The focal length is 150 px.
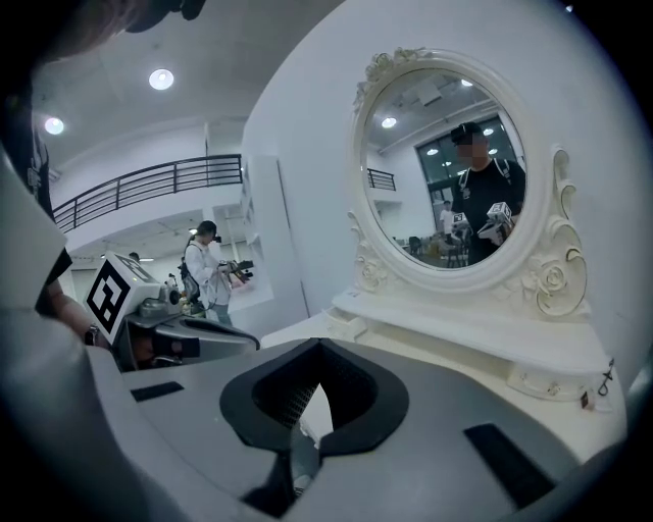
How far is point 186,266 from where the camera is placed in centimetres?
118.8

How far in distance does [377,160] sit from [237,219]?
3.57 metres

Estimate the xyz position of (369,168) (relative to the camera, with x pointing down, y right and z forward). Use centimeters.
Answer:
(-32.5, 15.5, 47.5)

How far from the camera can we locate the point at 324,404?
0.829 ft

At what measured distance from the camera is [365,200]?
50.9 centimetres

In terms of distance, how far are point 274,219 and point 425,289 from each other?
3.564 feet

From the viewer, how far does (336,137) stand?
54.1 cm

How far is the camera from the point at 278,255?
115.5 centimetres

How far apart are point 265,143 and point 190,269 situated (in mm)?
1483

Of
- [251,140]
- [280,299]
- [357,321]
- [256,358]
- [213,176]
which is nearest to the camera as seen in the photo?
[256,358]

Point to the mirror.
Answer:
[449,173]

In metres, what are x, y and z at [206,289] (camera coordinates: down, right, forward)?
(0.243, -1.095, 1.221)

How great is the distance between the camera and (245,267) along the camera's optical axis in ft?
7.53

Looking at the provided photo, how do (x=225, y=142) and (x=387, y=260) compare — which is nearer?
(x=387, y=260)

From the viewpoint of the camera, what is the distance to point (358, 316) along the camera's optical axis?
1.527ft

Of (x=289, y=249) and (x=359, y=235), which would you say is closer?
(x=359, y=235)

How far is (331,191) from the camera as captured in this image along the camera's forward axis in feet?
2.19

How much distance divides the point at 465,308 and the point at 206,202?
3.88 meters
